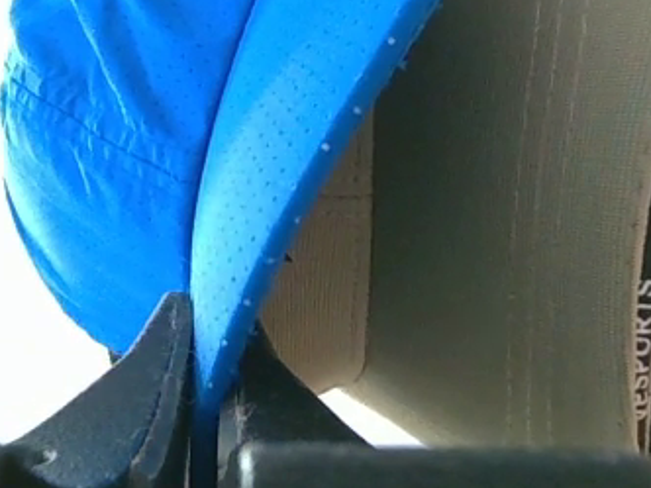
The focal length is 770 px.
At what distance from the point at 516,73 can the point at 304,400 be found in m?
0.065

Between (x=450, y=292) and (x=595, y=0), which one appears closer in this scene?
(x=595, y=0)

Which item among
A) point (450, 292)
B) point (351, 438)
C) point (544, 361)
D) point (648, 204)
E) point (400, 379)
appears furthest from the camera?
point (400, 379)

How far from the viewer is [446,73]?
13.9 cm

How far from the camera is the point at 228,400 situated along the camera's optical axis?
0.094 m

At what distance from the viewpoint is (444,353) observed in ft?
0.509

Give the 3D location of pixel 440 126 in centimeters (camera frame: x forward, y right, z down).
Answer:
(14.3, 2.1, -2.2)

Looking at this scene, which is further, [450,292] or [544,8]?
[450,292]

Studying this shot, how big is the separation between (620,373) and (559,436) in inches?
0.71

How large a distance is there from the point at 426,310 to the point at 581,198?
0.050 meters

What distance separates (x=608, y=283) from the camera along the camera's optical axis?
0.114 meters

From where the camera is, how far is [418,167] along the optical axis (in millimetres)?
152

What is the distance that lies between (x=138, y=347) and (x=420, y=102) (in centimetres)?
7.2

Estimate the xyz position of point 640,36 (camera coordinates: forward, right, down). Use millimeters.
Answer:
(106, 42, -28)

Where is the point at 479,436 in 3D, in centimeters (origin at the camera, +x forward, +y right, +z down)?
(14.9, 2.9, 3.6)

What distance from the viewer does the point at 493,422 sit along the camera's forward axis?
144 mm

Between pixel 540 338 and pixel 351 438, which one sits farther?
pixel 540 338

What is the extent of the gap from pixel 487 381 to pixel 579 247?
0.120 ft

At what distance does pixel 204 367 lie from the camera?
10.3 cm

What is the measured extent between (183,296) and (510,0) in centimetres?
7.7

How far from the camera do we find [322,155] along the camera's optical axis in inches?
3.99

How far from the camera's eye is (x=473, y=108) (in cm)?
13.4

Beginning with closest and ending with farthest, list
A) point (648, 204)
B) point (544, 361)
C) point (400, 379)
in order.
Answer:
point (648, 204) → point (544, 361) → point (400, 379)
